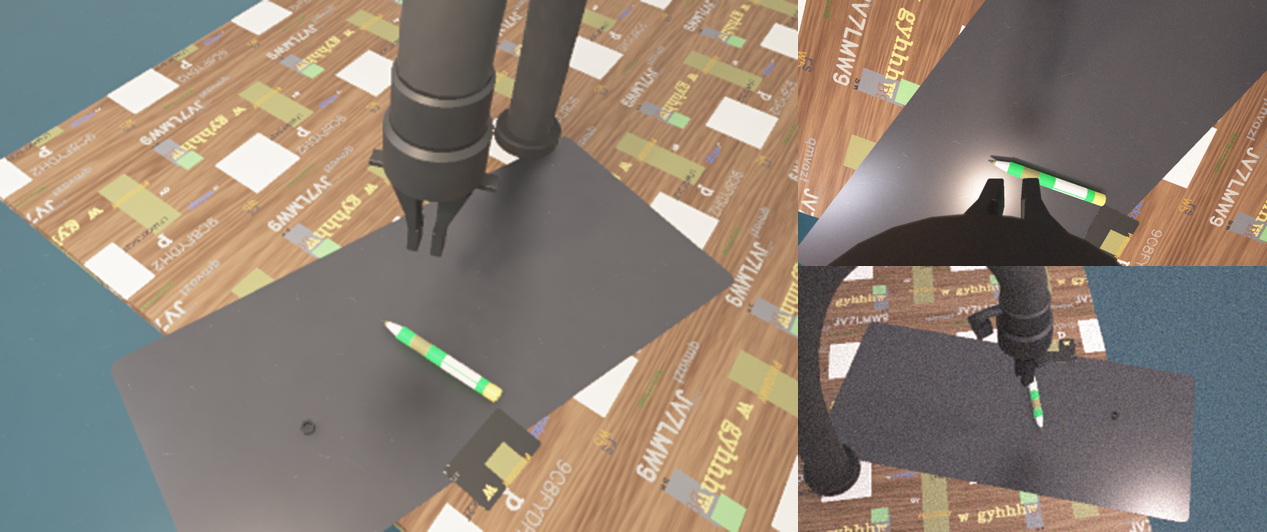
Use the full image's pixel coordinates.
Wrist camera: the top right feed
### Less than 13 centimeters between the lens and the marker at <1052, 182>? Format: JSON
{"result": false}

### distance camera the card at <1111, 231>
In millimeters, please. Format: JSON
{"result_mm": 301}

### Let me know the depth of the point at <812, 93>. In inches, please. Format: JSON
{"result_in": 10.7}

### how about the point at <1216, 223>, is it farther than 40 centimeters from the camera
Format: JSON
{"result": false}

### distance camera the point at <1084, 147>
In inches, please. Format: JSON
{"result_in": 11.2}

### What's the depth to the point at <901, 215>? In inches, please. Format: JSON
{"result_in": 11.6}

